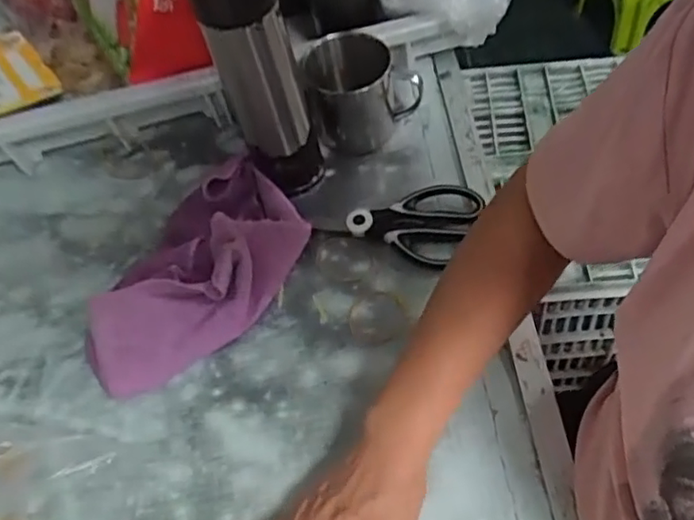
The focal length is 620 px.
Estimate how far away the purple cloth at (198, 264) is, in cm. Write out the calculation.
Endpoints: (99, 383), (286, 196)
Actual size ≈ 23.1 cm
Size in the image = √((286 - 99)² + (383 - 196)²) = 264 px
Distance from the camera = focal length · actual size / size in the image = 620 · 23.1 / 264 = 54.2 cm
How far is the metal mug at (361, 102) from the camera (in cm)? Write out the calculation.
Endpoints: (305, 55), (392, 135)
Actual size ≈ 11.6 cm
Size in the image = √((392 - 305)² + (135 - 55)²) = 118 px
Distance from the camera = focal length · actual size / size in the image = 620 · 11.6 / 118 = 60.9 cm
